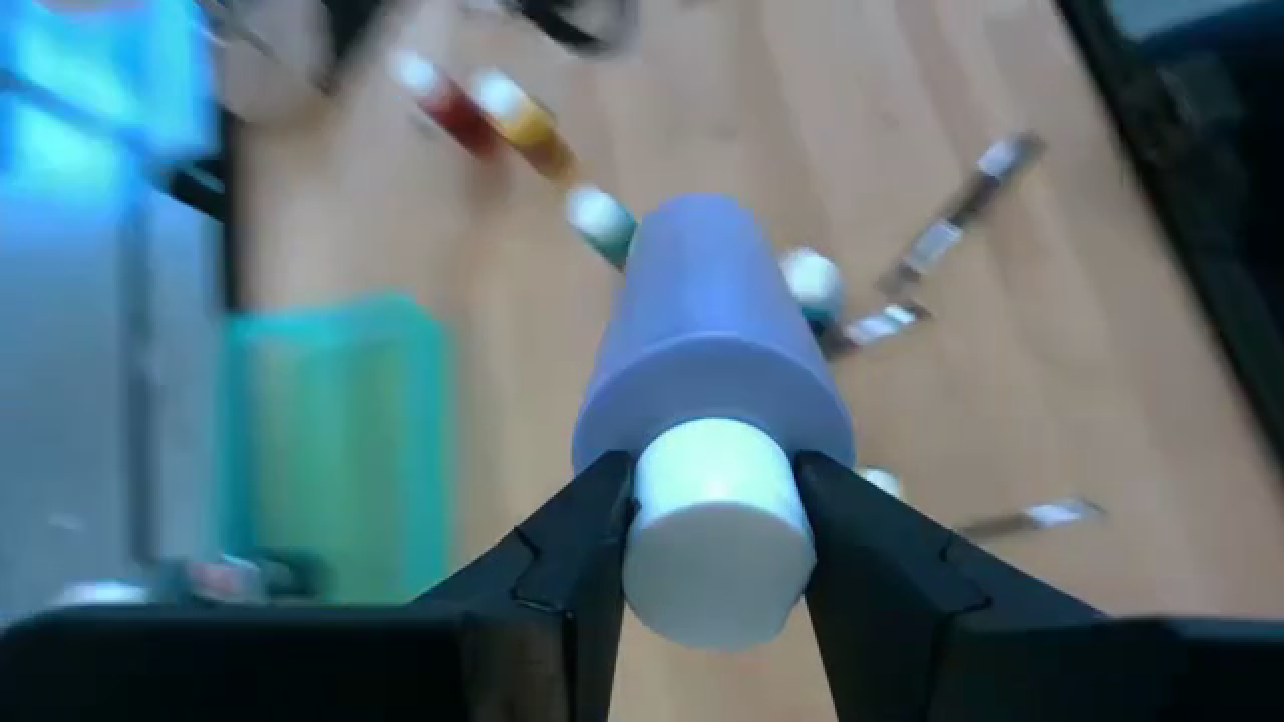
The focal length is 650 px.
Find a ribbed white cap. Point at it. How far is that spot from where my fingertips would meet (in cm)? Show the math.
Where the fingertips would meet: at (708, 480), depth: about 11.0 cm
Ribbed white cap: at (719, 554), depth: about 8.8 cm
Forward = object depth - fingertip depth = 8.8 - 11.0 = -2.2 cm
Right of the fingertips: about 0.0 cm
Down from the fingertips: about 0.6 cm
Straight-line distance = sqrt(forward^2 + right^2 + down^2) = sqrt((-2.2)^2 + 0.0^2 + 0.6^2) = 2.3 cm
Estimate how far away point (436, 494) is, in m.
0.499
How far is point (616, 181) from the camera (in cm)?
52.4
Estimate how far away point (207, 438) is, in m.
0.529
